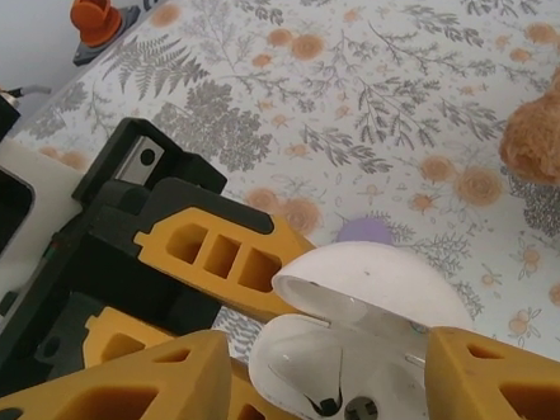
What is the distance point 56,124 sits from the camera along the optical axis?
0.627 metres

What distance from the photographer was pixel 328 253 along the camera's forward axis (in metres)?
0.110

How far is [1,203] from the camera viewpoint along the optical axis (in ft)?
0.443

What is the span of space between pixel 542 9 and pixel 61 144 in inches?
22.53

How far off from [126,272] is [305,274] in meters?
0.080

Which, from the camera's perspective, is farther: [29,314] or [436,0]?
[436,0]

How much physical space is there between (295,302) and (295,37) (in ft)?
1.720

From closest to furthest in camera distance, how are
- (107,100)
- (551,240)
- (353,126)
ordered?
(551,240), (353,126), (107,100)

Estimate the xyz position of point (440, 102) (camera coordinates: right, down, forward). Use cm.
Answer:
(16.5, -11.1, 49.5)

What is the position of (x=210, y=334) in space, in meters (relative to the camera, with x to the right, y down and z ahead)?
(-0.012, 0.022, 0.091)

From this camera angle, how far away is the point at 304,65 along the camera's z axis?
0.565 m

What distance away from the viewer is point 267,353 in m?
0.117

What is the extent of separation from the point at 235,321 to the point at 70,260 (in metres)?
0.316

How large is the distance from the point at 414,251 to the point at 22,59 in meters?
0.562

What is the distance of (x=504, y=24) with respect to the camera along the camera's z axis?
0.515 m

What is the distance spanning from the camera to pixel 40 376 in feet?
0.501

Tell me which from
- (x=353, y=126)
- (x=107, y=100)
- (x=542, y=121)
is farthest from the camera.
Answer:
(x=107, y=100)

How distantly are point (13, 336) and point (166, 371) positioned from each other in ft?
0.299

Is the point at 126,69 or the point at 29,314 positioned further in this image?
the point at 126,69

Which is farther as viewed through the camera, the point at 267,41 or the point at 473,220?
the point at 267,41

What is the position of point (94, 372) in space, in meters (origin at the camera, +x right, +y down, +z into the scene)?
(-0.027, 0.024, 0.079)

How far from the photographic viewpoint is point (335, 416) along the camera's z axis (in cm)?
10.9

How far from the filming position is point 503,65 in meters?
0.494
